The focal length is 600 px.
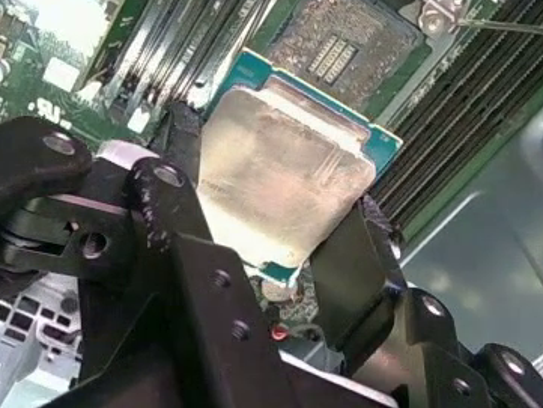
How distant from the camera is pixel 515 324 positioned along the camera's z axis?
22.7cm

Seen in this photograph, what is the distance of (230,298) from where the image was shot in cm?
8.3

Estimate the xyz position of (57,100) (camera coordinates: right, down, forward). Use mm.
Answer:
(-95, -46, 262)

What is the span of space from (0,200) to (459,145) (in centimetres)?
23.1

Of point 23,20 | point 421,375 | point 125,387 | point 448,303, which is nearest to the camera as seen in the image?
point 125,387

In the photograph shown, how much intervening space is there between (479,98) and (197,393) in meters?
0.23

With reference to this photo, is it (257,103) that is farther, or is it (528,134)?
(528,134)

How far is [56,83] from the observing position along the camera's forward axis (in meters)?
0.26

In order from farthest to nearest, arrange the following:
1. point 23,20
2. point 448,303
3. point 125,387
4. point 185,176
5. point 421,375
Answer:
point 448,303 → point 23,20 → point 185,176 → point 421,375 → point 125,387

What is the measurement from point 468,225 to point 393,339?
0.18 meters

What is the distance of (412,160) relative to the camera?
0.916 feet

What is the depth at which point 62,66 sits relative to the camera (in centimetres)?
25.3

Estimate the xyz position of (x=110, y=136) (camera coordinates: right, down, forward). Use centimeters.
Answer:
(-7.4, -3.1, 27.2)

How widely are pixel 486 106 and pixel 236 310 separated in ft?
0.71

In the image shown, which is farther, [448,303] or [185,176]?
[448,303]

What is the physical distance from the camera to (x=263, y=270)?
161 mm

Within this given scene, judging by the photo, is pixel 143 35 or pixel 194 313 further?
pixel 143 35

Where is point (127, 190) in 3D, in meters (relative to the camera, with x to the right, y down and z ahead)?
(-0.027, -0.003, 0.110)

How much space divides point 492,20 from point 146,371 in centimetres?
22.4

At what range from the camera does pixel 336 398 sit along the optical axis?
0.09 meters

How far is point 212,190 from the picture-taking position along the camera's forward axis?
0.15 meters

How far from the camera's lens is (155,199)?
0.10 meters

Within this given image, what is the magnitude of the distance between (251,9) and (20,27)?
97 millimetres
